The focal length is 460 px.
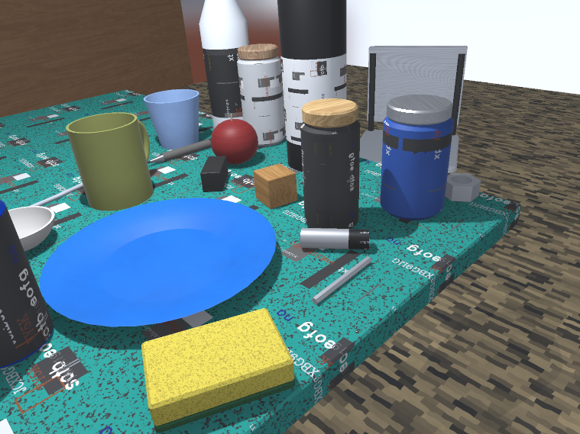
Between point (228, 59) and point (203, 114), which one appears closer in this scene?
point (228, 59)

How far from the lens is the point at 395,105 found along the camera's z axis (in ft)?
1.574

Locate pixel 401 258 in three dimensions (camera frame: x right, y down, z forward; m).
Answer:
(0.111, 0.041, 0.457)

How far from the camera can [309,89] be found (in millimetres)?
597

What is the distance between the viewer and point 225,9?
70.4 cm

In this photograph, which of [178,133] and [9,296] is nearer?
[9,296]

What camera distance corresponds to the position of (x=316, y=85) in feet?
1.948

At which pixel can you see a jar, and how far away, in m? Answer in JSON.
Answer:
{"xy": [262, 91], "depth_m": 0.711}

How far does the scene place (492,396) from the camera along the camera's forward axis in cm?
140.9

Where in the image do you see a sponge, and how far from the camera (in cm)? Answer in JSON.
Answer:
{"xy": [215, 368], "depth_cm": 31.1}

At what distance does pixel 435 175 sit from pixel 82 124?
0.440 meters

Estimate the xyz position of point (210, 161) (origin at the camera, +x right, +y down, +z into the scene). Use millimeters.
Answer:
(-110, -77, 639)

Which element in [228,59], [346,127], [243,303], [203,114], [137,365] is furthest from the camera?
[203,114]

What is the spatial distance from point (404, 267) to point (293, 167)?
276 mm

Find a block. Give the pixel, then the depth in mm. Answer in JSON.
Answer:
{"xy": [214, 174], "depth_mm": 605}

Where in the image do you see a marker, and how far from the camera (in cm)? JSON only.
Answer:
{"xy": [182, 151], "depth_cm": 73.3}

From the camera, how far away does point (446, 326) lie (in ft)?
5.534

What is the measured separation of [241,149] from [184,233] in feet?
0.628

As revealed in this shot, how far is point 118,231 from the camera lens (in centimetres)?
51.5

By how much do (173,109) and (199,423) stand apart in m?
0.536

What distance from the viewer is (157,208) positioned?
548 mm
